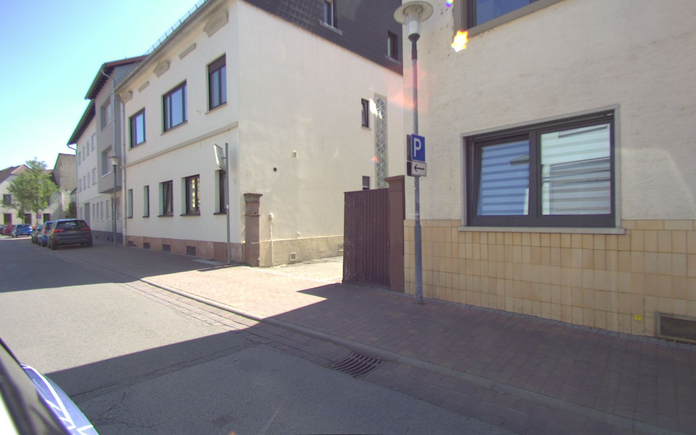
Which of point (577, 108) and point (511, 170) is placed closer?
point (577, 108)

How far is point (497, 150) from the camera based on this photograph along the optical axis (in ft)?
19.5

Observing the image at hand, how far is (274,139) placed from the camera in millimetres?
12002

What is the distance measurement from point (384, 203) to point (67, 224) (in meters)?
19.4

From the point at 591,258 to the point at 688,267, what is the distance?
91 cm

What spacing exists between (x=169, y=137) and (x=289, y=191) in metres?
6.15

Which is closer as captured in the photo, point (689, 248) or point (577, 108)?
point (689, 248)

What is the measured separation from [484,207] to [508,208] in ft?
1.27

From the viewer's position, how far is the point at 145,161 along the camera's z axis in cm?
1706

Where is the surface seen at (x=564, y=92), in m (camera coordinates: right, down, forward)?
(3.01, -1.63, 4.90)

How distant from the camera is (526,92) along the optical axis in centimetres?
510

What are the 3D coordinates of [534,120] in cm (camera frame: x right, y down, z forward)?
(277, -134, 524)

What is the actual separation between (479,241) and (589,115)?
222 cm

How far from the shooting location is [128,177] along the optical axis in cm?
1898

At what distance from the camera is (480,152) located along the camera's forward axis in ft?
19.6

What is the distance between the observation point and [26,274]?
7166 millimetres

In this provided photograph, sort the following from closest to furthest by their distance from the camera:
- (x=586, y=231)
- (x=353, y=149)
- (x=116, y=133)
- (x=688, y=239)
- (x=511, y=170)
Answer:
1. (x=688, y=239)
2. (x=586, y=231)
3. (x=511, y=170)
4. (x=353, y=149)
5. (x=116, y=133)

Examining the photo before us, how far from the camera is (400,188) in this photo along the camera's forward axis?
6927 mm

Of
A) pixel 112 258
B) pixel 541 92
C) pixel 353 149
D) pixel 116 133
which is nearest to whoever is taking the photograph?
pixel 541 92

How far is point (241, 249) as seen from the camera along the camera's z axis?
10.8m

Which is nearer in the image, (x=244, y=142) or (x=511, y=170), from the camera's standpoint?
(x=511, y=170)

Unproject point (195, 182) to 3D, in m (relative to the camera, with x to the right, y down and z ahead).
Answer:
(-5.59, -1.24, 13.76)

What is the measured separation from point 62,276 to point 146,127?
461 inches
